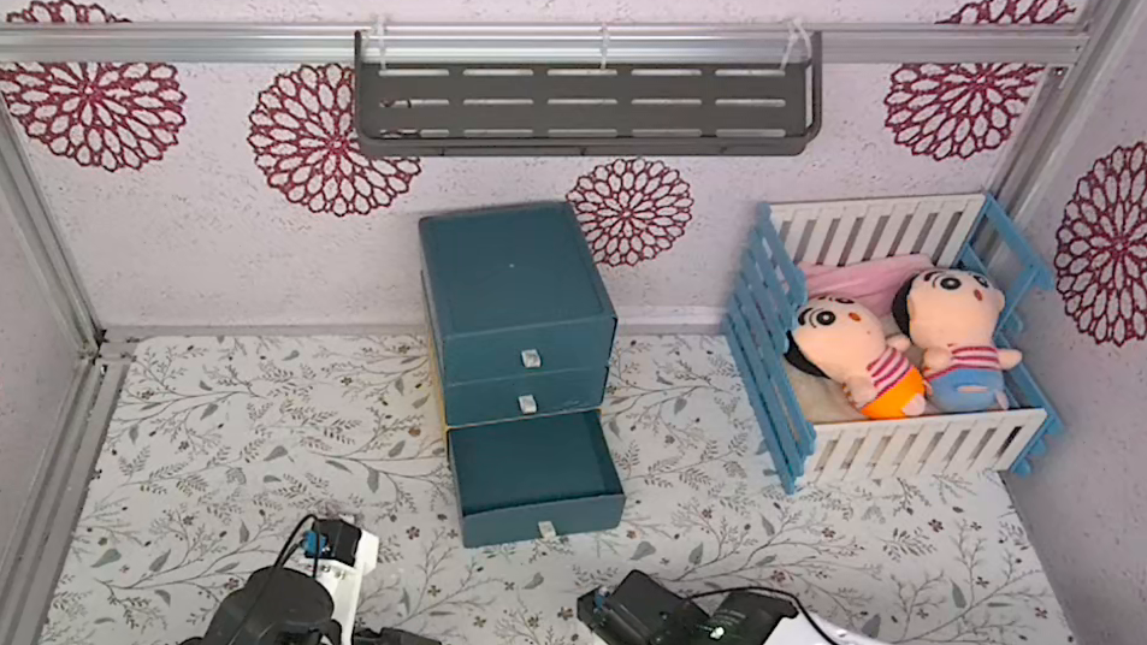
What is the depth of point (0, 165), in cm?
103.7
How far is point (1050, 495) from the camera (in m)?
1.050
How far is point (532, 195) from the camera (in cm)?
113.2
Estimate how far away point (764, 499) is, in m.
1.068
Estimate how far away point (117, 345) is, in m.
1.263
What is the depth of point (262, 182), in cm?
110.7
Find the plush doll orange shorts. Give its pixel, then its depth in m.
(880, 372), 1.042 m
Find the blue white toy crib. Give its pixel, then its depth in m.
(881, 333), 1.058 m
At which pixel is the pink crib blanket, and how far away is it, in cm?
(878, 280), 114.8 cm
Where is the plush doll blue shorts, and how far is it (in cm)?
(949, 315), 104.2 cm
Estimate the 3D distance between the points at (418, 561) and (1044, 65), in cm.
88.0
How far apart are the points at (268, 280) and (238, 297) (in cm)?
5.8
